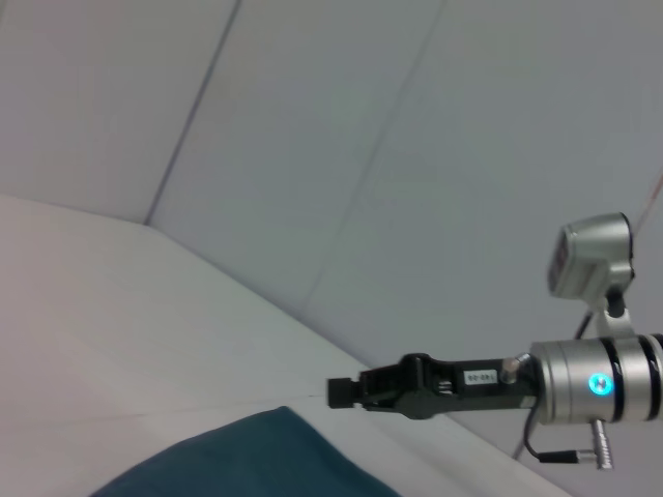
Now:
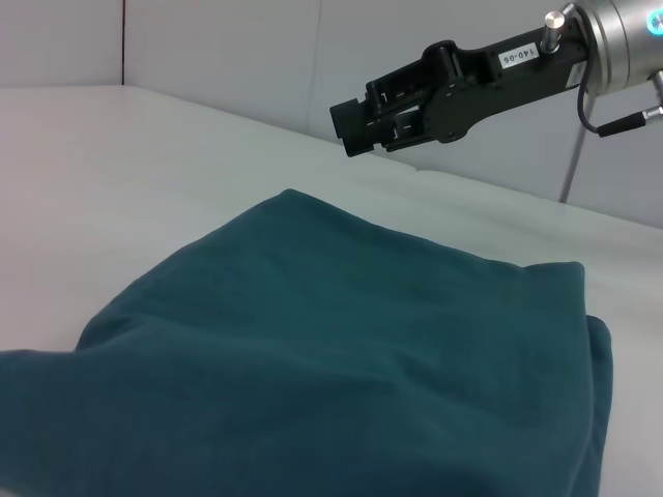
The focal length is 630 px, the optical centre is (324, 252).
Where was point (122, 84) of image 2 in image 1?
[146, 224]
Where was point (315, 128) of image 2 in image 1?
[309, 319]
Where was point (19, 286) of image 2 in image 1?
[31, 435]
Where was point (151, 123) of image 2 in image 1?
[165, 275]
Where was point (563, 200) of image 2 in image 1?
[515, 457]
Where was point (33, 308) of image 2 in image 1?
[41, 464]
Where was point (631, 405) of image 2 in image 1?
out of view
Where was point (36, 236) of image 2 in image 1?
[52, 382]
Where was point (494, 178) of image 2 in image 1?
[458, 418]
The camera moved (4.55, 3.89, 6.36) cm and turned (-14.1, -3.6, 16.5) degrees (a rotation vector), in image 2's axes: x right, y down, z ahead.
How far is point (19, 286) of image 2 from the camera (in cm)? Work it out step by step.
Match in image 1: (31, 435)
Lens distortion: small
Corrected for the turn = (31, 435) rotated by (14.1, 3.6, -16.5) degrees = (129, 338)
Disparity in x = 129 - 19 = 110 px
Pixels from centre = 129 - 324 = -195 px
Depth = (focal length * move right - pixels from centre * move ahead) / disparity = (630 * 4.55 - (-195) * 6.36) / 110 = (2866.5 - (-1240.2)) / 110 = 4106.7 / 110 = 37.3 cm
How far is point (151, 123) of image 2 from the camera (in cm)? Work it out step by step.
Match in image 1: (165, 275)
Lens distortion: small
Corrected for the turn = (165, 275) rotated by (14.1, 3.6, -16.5) degrees = (195, 160)
Disparity in x = 195 - 151 = 44 px
Pixels from centre = 195 - 324 = -129 px
Depth = (focal length * move right - pixels from centre * move ahead) / disparity = (630 * 4.55 - (-129) * 6.36) / 44 = (2866.5 - (-820.44)) / 44 = 3686.94 / 44 = 83.8 cm
